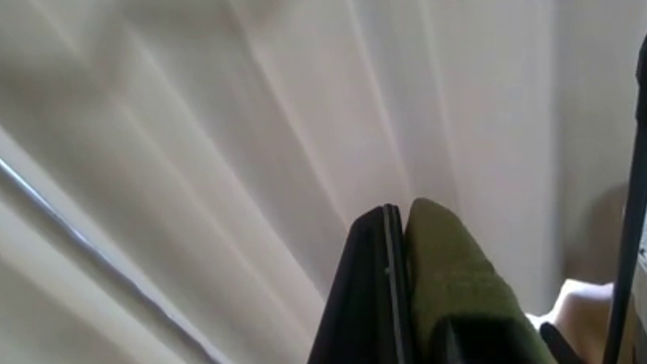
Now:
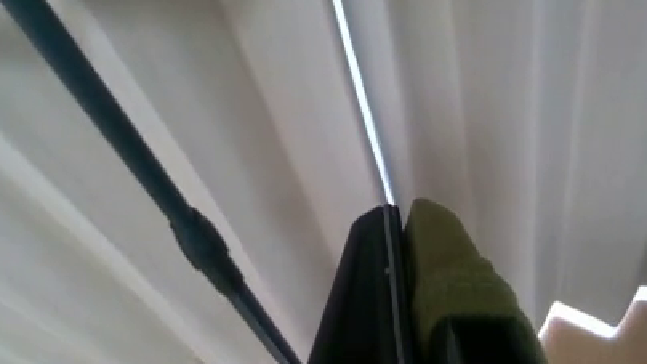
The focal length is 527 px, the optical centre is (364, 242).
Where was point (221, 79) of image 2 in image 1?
out of view
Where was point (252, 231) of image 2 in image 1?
out of view
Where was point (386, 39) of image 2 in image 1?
[59, 185]
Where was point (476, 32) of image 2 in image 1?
[174, 151]
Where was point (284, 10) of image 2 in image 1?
out of view
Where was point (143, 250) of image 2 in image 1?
out of view
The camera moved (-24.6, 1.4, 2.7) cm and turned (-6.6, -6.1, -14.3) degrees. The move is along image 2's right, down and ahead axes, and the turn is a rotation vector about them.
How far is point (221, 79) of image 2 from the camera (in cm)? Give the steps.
Match in image 1: out of view, so can't triangulate
Depth ≈ 59.7 cm
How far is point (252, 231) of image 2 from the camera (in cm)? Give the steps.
Match in image 1: out of view, so can't triangulate
Depth ≈ 78.1 cm
